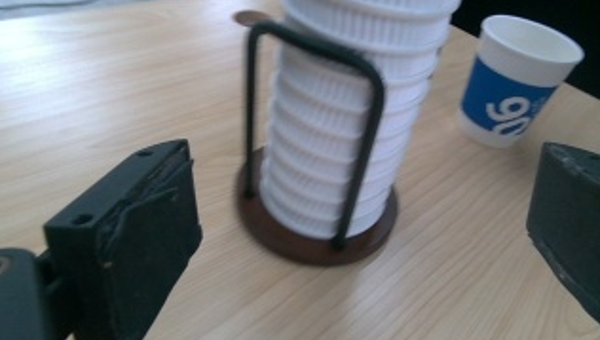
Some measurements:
I want to know how far point (523, 312) is from point (450, 50). Give it in centimetres. 35.6 centimeters
Give the depth of point (523, 312) relative to the camera. Give it in centimetres. 23.0 centimeters
Point (280, 325) is how far from the camera in centimetres? 20.8 centimeters
depth from camera for point (450, 50)
Give it in centimetres. 49.3 centimeters
What distance separates point (504, 278) from the camera in centimetres? 24.6 centimeters
